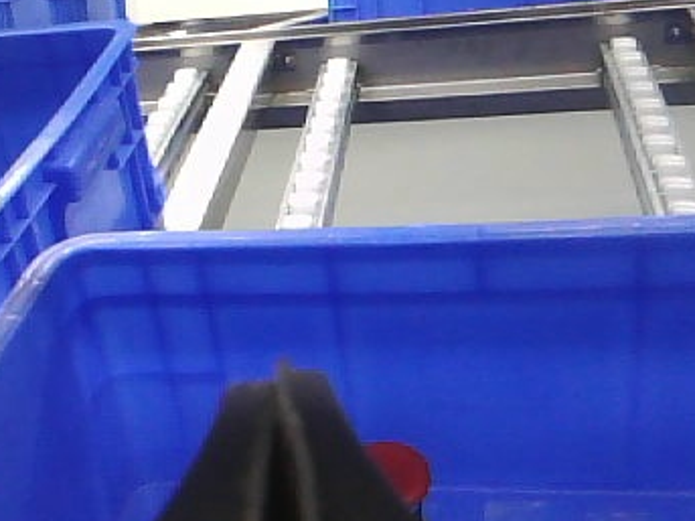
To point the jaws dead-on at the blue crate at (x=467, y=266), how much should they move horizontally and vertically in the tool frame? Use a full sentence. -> It's 3.6 in to the right and 4.8 in down in the gripper's frame.
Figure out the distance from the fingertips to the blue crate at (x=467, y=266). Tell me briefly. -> 13.5 in.
